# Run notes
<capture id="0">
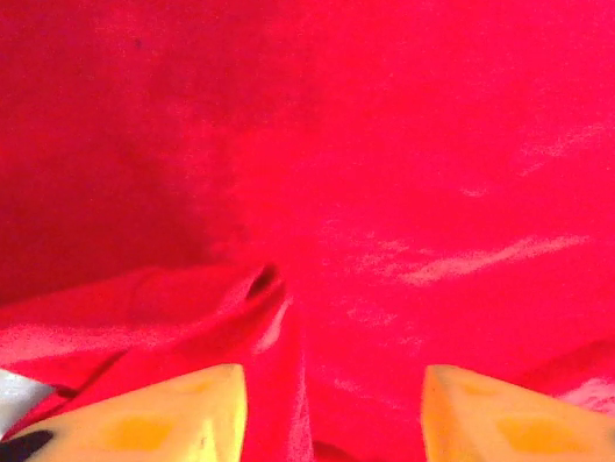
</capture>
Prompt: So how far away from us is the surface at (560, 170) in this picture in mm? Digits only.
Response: 177

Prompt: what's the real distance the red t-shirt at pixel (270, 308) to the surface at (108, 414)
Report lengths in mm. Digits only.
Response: 84

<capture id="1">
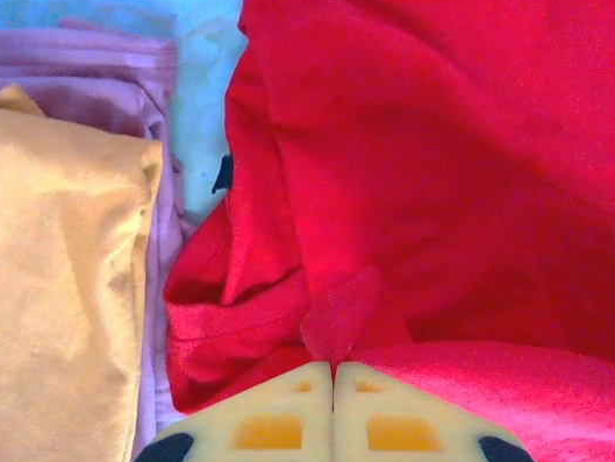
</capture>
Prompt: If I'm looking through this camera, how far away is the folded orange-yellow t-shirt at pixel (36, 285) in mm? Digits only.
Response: 199

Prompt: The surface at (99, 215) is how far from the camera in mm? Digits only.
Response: 184

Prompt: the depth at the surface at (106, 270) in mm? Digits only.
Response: 190

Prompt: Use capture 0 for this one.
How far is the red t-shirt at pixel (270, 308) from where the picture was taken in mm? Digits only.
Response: 155

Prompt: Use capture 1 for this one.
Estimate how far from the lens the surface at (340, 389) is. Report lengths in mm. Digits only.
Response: 78

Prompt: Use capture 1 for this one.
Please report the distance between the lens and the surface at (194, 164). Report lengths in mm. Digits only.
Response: 233

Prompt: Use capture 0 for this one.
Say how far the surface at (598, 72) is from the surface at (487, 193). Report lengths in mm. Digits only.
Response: 63

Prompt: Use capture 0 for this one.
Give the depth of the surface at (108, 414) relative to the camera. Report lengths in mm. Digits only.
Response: 73

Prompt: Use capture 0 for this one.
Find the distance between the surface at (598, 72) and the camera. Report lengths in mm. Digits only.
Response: 167

